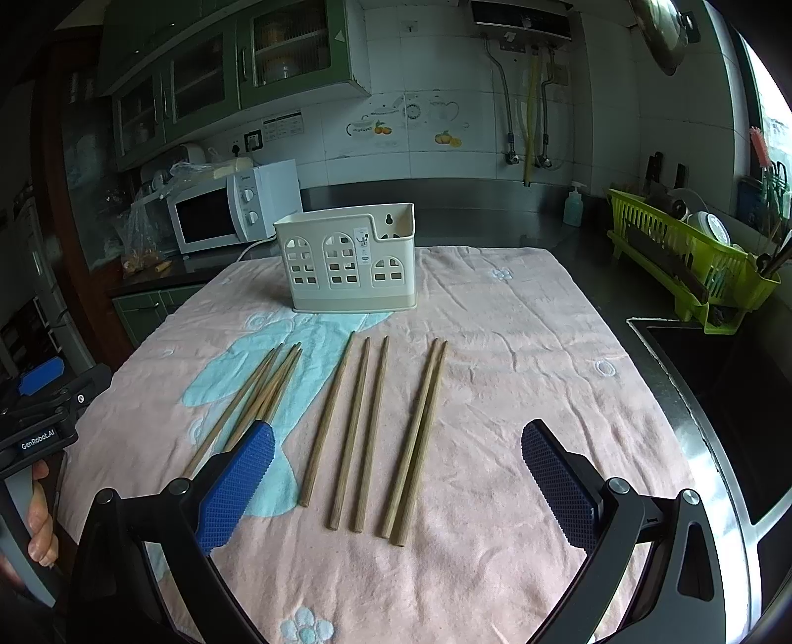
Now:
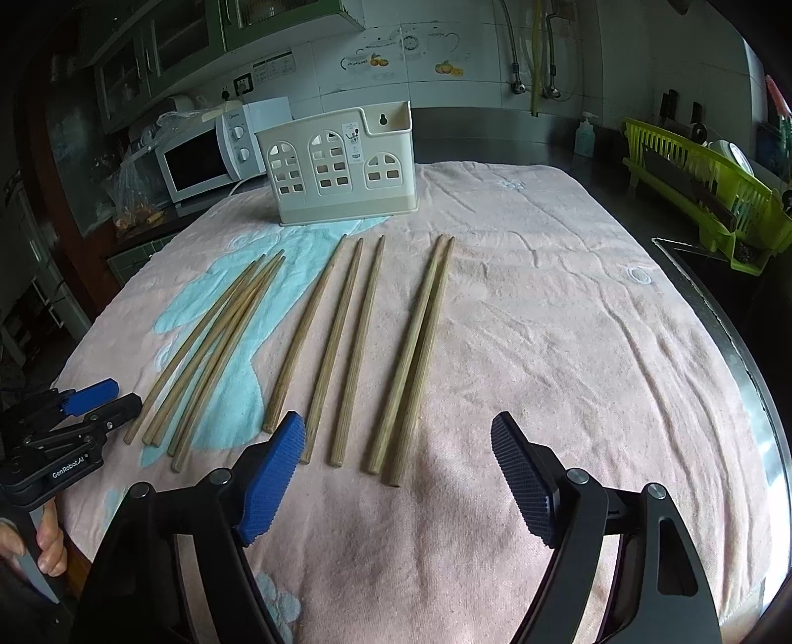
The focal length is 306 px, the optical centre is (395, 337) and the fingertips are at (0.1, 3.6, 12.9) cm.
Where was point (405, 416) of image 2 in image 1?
[407, 497]
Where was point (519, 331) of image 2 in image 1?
[495, 430]
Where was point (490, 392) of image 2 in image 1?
[469, 480]
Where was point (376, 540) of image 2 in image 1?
[388, 581]
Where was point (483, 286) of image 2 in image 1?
[469, 390]
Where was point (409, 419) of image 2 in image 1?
[410, 500]
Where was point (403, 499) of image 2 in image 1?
[406, 554]
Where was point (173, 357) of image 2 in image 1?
[208, 434]
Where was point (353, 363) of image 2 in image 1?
[367, 455]
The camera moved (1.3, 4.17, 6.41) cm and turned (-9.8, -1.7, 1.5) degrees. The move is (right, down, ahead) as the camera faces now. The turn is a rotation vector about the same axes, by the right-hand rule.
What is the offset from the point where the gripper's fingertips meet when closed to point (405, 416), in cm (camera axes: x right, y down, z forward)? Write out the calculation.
Same point in image 1: (407, 497)
Lens distortion: too large to triangulate
Estimated depth ≈ 16.7 cm
Right of the camera = (x - centre x) * depth / focal length = (405 - 395) * 16.7 / 306 = 0.5 cm
Down from the camera = (y - centre y) * depth / focal length = (416 - 337) * 16.7 / 306 = 4.3 cm
Offset = (right, down, depth) - fingertips = (0.5, 4.3, 16.7) - (0.1, 3.6, 12.9) = (0.4, 0.7, 3.8) cm
Is that point where the fingertips would close? no
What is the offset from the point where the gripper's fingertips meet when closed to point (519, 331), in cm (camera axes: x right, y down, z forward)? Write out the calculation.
Same point in image 1: (495, 430)
Lens distortion: too large to triangulate
Estimated depth ≈ 20.1 cm
Right of the camera ≈ 8.7 cm
Down from the camera ≈ -0.4 cm
Offset = (right, down, depth) - fingertips = (8.7, -0.4, 20.1) - (0.1, 3.6, 12.9) = (8.6, -4.0, 7.2) cm
Is that point where the fingertips would close? no
